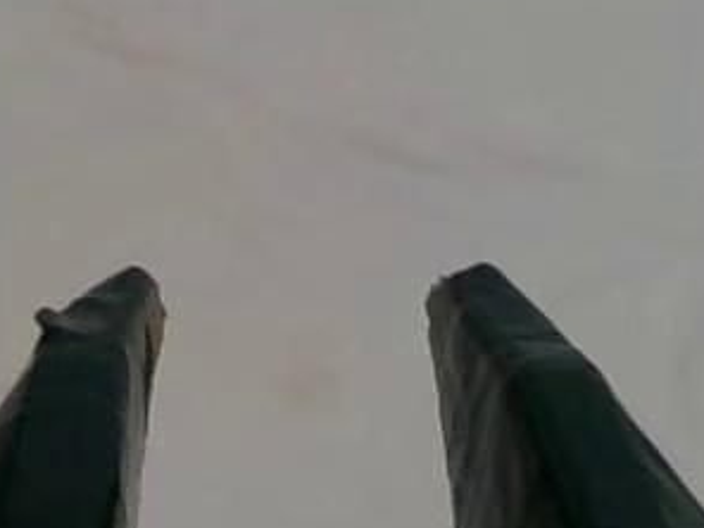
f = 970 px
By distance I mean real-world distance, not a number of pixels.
Query: Distance, pixel (112,374) to pixel (329,172)? Reply in plain English.
Result: roughly 418 mm
Query: I want to know how far pixel (346,148) is from pixel (55,129). Reply in plain English.
Result: About 156 mm.
Query: How far from the camera would you say pixel (348,58) is? Reply in plain English.
Result: About 552 mm from the camera.
Query: Which has the larger depth value, pixel (112,374) or pixel (346,34)? Reply in plain English.
Result: That's pixel (346,34).
Query: What's the spatial distance between pixel (348,58) and pixel (602,93)? Reply in plain English.
Result: Roughly 138 mm in a straight line.
Query: Could you estimate how far pixel (602,93) is from the camera? Reply in plain English.
Result: Depth: 542 mm.
Query: depth of pixel (55,129)
Reply in plain English.
Result: Roughly 505 mm.
Query: camera to pixel (329,172) distance pls
Reply in plain English.
Result: Close to 494 mm.
